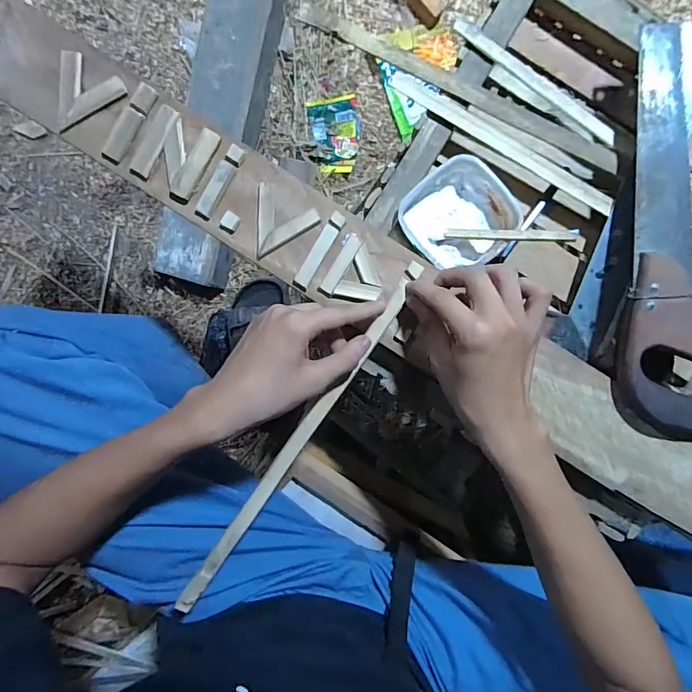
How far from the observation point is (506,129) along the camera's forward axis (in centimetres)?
41.4

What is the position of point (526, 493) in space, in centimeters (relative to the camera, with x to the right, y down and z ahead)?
(13.9, 11.4, 33.3)

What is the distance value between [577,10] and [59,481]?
0.603 metres

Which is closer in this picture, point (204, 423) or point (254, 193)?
point (204, 423)

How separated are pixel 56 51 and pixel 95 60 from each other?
32mm

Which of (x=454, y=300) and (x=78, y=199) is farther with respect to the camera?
(x=78, y=199)

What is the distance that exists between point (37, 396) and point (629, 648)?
505 millimetres

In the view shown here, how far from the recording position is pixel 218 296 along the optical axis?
79.6 centimetres

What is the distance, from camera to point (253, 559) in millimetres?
473

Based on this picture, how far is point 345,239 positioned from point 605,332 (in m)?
0.269

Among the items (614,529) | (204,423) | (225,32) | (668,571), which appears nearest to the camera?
(204,423)

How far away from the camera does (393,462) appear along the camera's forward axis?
797mm

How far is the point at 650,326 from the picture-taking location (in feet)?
1.208

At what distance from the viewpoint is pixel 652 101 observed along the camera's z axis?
0.370 m

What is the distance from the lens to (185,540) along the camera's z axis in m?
0.439

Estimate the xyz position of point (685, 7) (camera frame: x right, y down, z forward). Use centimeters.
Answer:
(62.0, -61.8, 78.6)

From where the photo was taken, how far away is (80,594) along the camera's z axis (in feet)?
2.684

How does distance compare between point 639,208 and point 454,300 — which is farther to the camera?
point 639,208

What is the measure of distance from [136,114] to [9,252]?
1.971 feet

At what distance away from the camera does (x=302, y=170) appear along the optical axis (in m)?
0.786

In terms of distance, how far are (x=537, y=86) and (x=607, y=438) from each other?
331 mm

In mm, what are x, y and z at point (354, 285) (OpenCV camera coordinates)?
(8, -54, 386)

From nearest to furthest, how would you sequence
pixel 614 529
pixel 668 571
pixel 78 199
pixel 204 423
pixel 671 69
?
pixel 204 423 → pixel 671 69 → pixel 614 529 → pixel 668 571 → pixel 78 199
